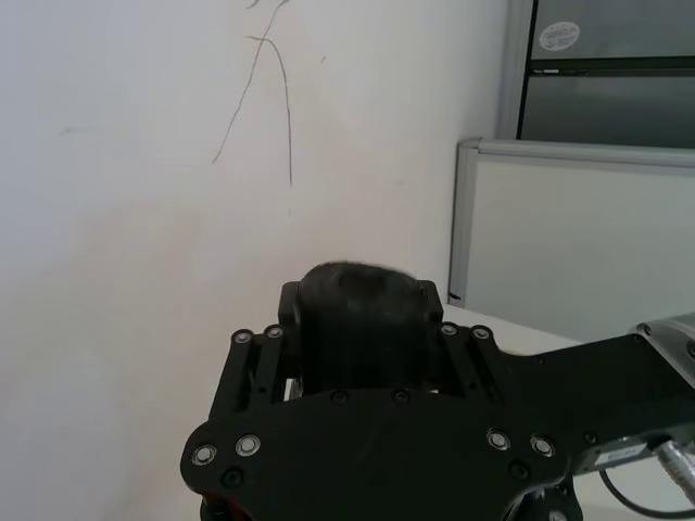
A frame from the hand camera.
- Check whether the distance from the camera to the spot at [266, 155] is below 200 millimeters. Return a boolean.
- false
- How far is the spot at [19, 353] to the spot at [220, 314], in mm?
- 128 millimeters
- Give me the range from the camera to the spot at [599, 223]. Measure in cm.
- 64 centimeters
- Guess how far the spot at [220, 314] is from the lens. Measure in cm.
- 31 centimeters
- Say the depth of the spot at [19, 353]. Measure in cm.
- 20 centimeters
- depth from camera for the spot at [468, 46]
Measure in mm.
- 623 millimeters
